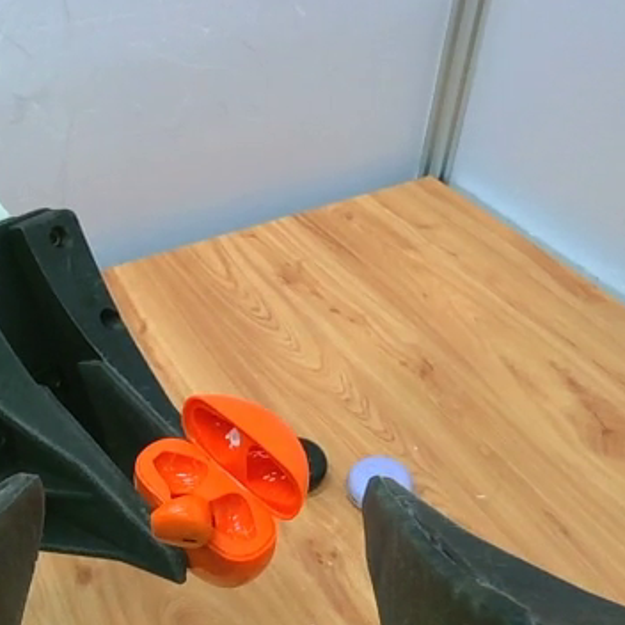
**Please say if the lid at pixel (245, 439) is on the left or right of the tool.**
Right.

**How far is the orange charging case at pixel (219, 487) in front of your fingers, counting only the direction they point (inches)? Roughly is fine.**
1 inch.

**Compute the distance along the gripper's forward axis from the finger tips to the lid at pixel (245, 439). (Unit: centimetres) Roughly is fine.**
4 centimetres.

